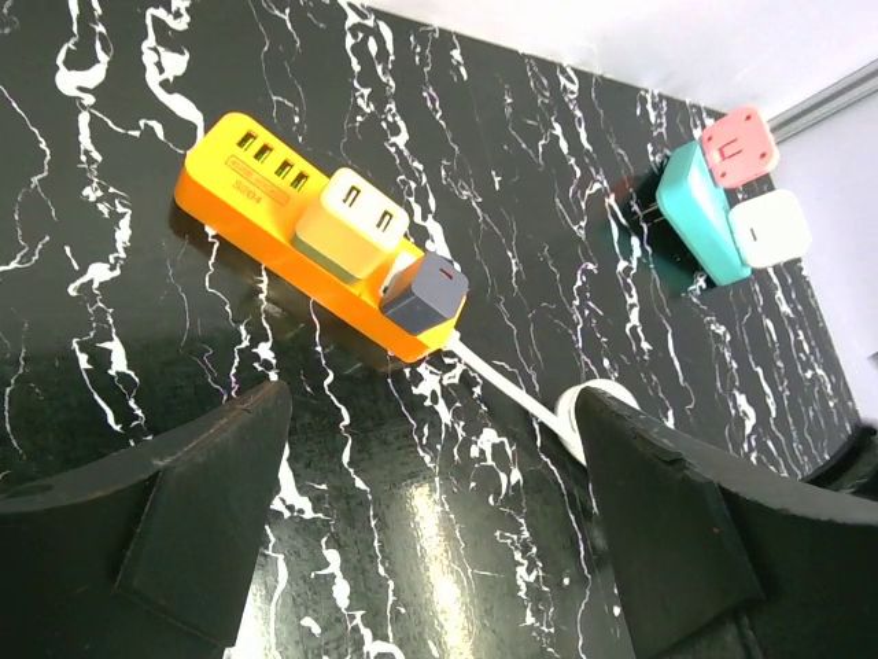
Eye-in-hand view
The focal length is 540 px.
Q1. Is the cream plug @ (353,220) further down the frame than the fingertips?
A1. No.

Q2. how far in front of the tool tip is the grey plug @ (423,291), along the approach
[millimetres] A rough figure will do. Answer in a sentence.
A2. Counting only the direction the gripper points, the grey plug @ (423,291) is ahead of the jaw tips by 101 mm.

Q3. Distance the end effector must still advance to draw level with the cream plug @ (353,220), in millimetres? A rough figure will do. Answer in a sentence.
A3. Counting only the direction the gripper points, the cream plug @ (353,220) is ahead of the jaw tips by 107 mm.

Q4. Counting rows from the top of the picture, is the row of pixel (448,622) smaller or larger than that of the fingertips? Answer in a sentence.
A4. The row number is larger for pixel (448,622).

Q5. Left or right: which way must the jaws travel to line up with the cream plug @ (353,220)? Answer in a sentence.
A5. Relative to the end effector, the cream plug @ (353,220) falls on the left.

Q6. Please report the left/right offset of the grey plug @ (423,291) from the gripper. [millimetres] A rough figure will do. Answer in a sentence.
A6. Compared with the fingertips, the grey plug @ (423,291) sits off to the side by 7 mm to the left.

